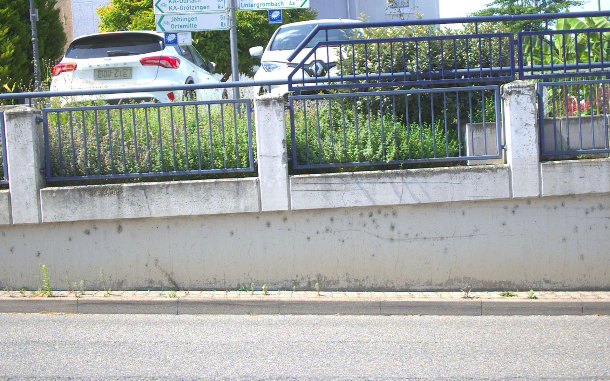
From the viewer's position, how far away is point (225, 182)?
435 inches

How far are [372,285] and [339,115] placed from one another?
219cm

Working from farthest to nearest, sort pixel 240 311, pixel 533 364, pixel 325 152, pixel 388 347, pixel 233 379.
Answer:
pixel 325 152 > pixel 240 311 > pixel 388 347 > pixel 533 364 > pixel 233 379

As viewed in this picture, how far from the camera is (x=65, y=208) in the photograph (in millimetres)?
11120

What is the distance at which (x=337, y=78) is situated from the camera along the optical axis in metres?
13.0

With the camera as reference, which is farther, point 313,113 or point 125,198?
point 313,113

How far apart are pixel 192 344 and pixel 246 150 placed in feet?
9.65

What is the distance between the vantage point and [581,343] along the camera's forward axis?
9.29 meters

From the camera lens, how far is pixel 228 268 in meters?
11.2

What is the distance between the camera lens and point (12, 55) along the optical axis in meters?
26.3

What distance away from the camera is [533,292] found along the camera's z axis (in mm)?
11148

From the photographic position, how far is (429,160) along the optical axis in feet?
36.9

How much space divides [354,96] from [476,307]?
9.82ft

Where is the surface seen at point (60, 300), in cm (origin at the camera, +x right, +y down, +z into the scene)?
(-243, 113, 1092)

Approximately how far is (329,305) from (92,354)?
292 cm

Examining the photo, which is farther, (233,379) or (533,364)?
(533,364)

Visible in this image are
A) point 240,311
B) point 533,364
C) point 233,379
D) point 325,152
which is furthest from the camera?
point 325,152

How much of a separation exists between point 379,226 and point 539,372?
3.49 meters

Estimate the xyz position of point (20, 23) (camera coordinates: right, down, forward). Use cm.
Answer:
(-698, -402, 2694)

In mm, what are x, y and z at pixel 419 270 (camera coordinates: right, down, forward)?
(1201, 859, 11192)

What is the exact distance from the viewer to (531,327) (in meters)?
10.2

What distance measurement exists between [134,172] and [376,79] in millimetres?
2721

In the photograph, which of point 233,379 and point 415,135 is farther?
point 415,135
